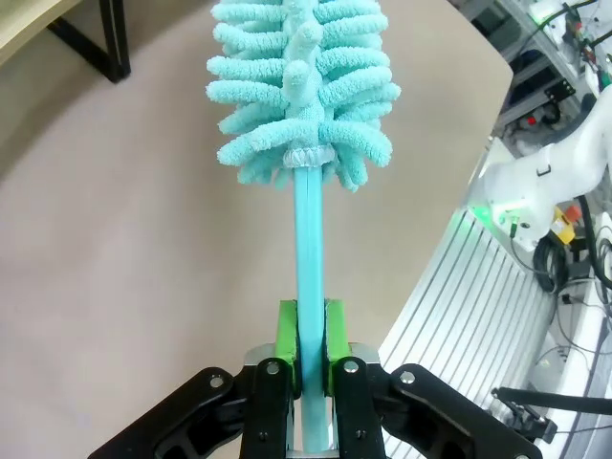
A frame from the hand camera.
Input: Estimate the distance between the camera and the surface at (366, 78).
1: 52.7 cm
2: 11.3 cm
3: 18.9 cm
4: 31.5 cm
Output: 2
Input: What distance is the surface at (558, 384) from the camera at?
1: 125.1 cm
2: 57.8 cm
Output: 2
Input: In terms of distance from the camera, by what margin does the surface at (468, 88) exceed the surface at (48, 32)?
1: 11.8 cm
2: 23.1 cm
3: 6.0 cm
Output: 2
